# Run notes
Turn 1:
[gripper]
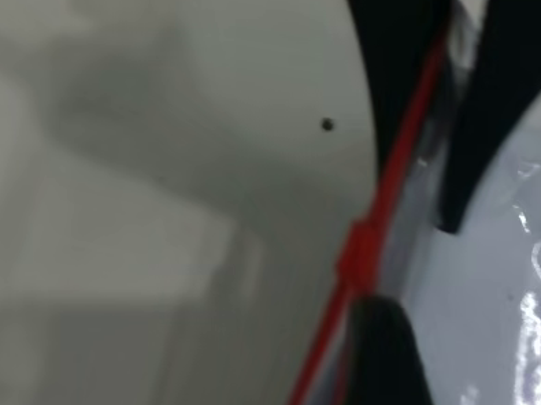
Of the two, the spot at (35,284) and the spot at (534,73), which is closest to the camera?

The spot at (534,73).

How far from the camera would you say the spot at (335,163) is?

Approximately 289mm.

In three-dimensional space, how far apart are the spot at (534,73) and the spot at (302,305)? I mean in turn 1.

Approximately 143mm.

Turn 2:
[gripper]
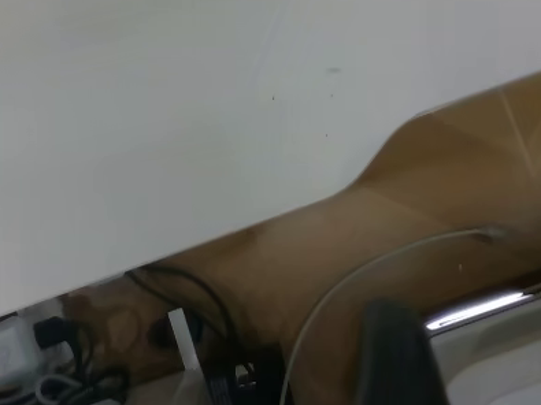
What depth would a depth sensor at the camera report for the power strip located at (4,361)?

Approximately 977mm.

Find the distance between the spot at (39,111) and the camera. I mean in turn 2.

Approximately 426mm.

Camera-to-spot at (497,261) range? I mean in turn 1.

Approximately 289mm.

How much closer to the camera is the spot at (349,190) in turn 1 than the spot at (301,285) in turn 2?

918mm.

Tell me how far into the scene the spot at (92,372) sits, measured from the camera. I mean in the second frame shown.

Approximately 1077mm.

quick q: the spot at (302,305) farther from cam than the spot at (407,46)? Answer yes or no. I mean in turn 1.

Yes.

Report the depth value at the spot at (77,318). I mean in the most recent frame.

Approximately 1087mm.

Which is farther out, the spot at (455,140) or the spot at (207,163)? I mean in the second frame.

The spot at (455,140).

